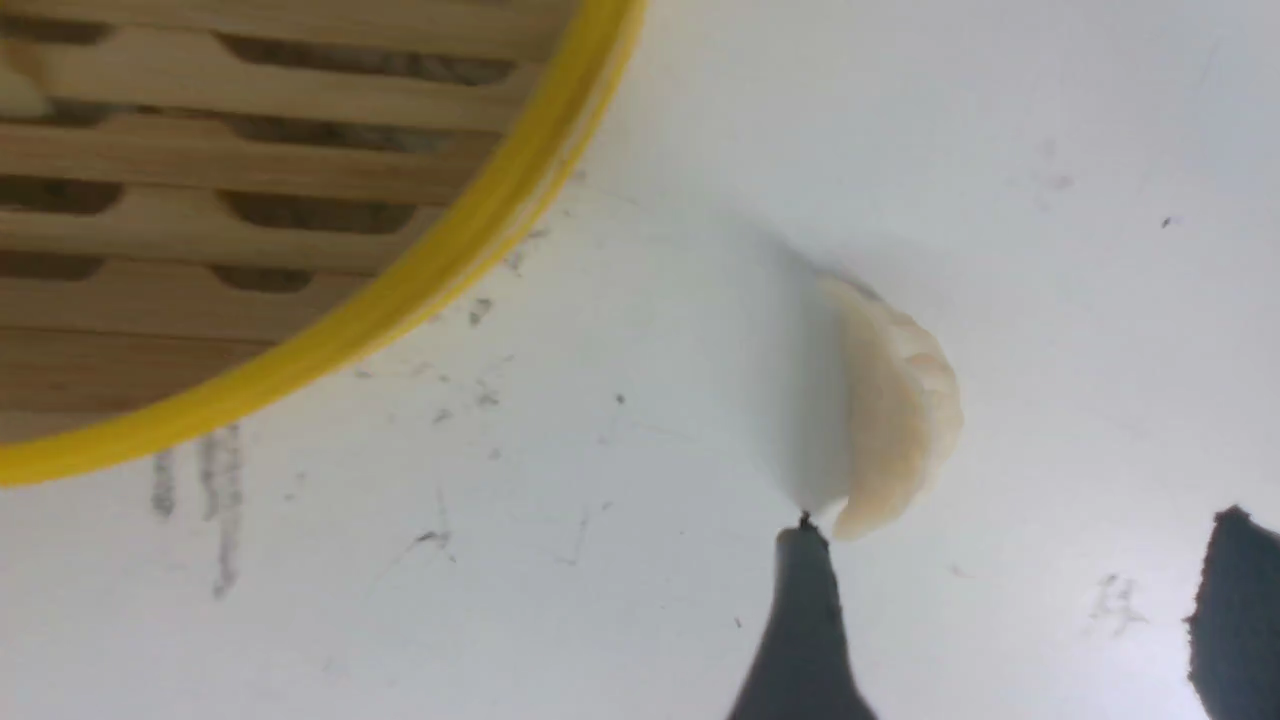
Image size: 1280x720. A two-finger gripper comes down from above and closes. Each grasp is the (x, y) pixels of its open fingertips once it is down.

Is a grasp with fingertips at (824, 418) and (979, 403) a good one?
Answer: Yes

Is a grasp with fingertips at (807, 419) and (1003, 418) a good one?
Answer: Yes

